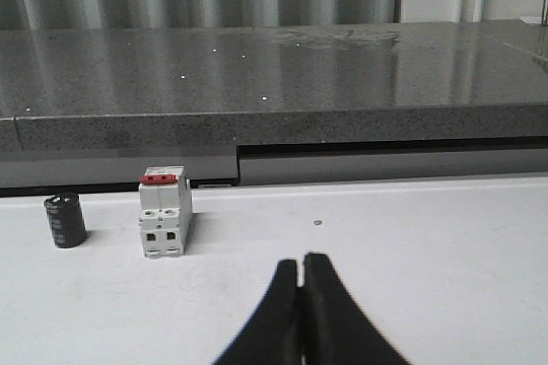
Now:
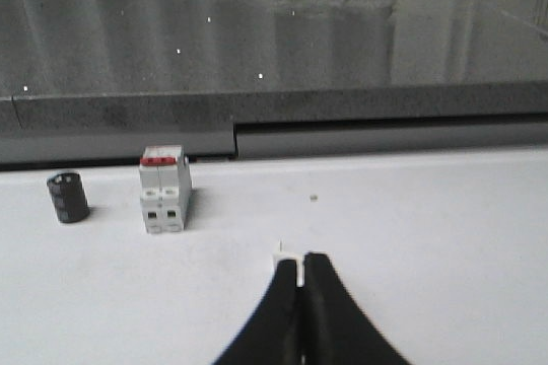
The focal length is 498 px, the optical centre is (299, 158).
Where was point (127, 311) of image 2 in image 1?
[121, 335]
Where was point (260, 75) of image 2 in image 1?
[264, 98]
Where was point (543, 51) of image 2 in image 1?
out of view
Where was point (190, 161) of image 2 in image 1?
[191, 185]
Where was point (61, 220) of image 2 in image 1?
[57, 244]
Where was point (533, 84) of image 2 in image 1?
[540, 107]
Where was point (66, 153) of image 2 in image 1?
[65, 177]
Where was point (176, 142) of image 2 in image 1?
[177, 164]
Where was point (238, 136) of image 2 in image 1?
[241, 160]
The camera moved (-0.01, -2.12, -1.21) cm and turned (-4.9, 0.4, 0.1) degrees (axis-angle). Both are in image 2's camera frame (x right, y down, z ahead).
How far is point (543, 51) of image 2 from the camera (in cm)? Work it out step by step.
Match in image 1: out of view, so can't triangulate
Depth by eye ≈ 67.1 cm
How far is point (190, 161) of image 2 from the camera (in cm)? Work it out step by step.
Match in image 1: (191, 185)
Lens distortion: small
Corrected for the turn = (191, 185) rotated by (4.9, -0.4, -0.1) degrees = (187, 143)
Disparity in y = 143 − 161 = -18 px
Pixels from centre = 143 − 158 = -15 px
Depth = (focal length × move down − pixels from centre × move ahead) / disparity = (498 × (-2.12) − (-15) × (-1.21)) / (-18) = (-1055.76 − 18.15) / (-18) = -1073.91 / (-18) = 59.7 cm
